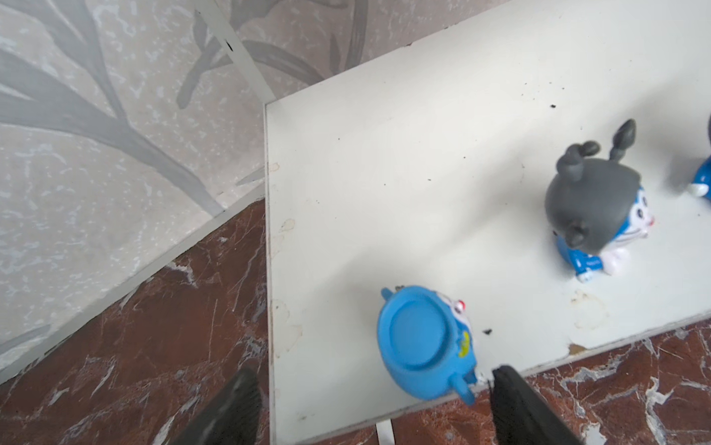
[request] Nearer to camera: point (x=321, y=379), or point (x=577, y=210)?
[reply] point (x=577, y=210)
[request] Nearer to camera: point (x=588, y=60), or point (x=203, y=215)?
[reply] point (x=588, y=60)
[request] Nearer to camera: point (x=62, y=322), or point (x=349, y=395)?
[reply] point (x=349, y=395)
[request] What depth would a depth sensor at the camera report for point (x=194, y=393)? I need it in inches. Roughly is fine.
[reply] around 14 inches
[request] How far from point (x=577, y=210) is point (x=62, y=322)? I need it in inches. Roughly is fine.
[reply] around 23 inches
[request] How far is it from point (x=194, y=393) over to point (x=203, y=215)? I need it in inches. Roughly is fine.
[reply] around 8 inches
